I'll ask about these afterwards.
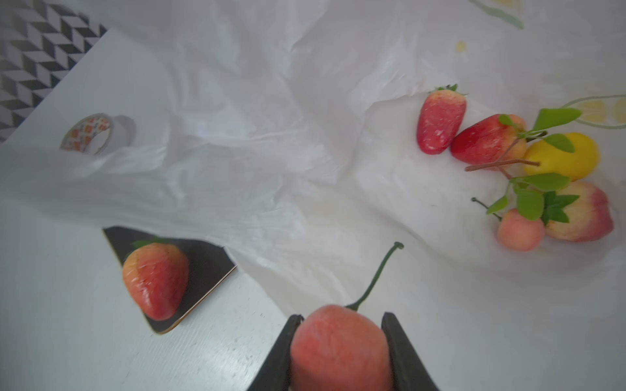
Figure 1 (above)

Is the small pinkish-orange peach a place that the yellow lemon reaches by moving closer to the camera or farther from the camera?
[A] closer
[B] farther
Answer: A
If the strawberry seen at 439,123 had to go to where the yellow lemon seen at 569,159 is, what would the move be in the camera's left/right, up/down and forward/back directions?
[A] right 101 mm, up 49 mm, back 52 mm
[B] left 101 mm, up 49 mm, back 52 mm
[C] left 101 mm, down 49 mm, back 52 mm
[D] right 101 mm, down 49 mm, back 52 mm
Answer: D
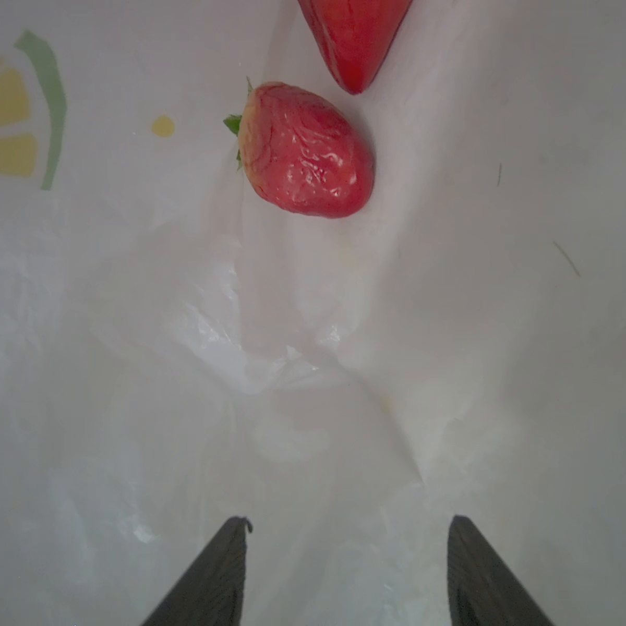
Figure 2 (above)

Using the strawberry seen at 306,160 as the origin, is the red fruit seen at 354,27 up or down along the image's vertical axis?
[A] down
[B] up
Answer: B
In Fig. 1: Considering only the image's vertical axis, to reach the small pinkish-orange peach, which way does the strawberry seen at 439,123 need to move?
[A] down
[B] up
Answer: A
